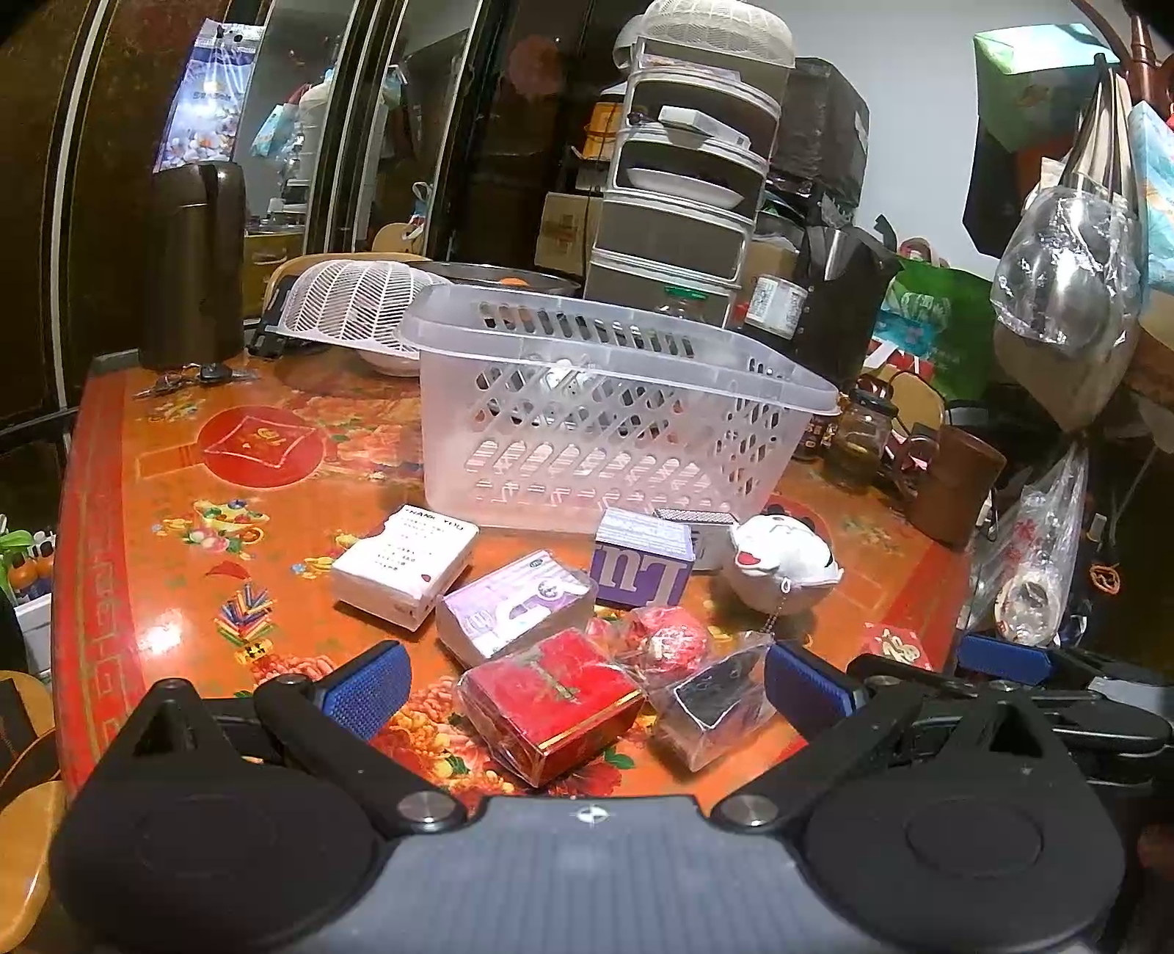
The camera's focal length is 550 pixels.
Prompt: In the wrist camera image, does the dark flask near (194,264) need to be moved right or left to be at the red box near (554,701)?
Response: Right.

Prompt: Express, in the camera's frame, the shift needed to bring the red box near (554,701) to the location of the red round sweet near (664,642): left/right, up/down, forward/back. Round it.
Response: 5 centimetres to the right, 2 centimetres up, 3 centimetres forward.

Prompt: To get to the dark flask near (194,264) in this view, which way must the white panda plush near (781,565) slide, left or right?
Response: Left.

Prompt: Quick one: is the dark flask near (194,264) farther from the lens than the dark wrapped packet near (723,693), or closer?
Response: Farther.

